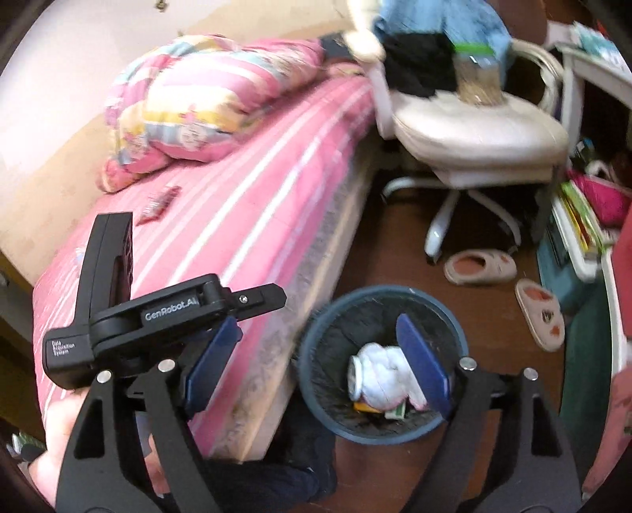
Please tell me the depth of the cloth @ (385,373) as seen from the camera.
45.3 centimetres

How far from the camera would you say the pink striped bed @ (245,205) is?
39.8 centimetres

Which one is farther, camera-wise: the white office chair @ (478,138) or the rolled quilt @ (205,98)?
The rolled quilt

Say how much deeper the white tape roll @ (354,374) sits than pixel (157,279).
16.0 centimetres

